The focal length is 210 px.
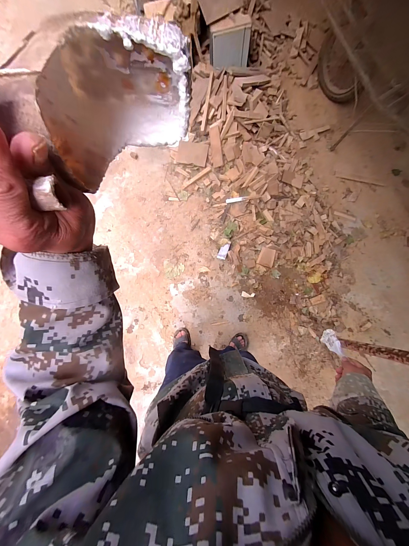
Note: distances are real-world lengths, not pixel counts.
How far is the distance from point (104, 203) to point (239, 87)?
1262mm

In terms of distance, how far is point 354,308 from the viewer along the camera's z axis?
1.298 m

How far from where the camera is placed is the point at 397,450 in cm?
23.3

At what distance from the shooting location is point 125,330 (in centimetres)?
141.5

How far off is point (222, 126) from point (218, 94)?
216 mm

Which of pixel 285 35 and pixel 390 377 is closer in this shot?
pixel 390 377

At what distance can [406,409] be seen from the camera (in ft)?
3.800

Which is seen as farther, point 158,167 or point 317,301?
point 158,167

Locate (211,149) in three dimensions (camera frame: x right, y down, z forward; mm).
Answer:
(49, -919, 1555)

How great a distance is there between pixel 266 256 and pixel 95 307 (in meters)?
1.295

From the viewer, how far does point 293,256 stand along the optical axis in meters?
1.402

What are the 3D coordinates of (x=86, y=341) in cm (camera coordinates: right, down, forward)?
(-14.7, 8.6, 25.8)

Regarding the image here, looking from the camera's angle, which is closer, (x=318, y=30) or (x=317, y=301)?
(x=317, y=301)

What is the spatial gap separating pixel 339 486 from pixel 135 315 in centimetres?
140.0

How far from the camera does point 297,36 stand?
1690 mm

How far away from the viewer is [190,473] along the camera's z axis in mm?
179

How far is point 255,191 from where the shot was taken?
1.446m

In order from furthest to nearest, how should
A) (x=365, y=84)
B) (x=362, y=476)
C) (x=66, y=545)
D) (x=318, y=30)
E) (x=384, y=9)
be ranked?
(x=318, y=30)
(x=384, y=9)
(x=365, y=84)
(x=362, y=476)
(x=66, y=545)

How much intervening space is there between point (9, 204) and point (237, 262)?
1.356 meters

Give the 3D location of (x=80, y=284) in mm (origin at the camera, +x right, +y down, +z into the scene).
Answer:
(-137, 13, 230)

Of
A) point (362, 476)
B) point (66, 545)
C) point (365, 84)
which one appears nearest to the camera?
point (66, 545)

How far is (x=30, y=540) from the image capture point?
138 mm

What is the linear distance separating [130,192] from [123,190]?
0.061 meters
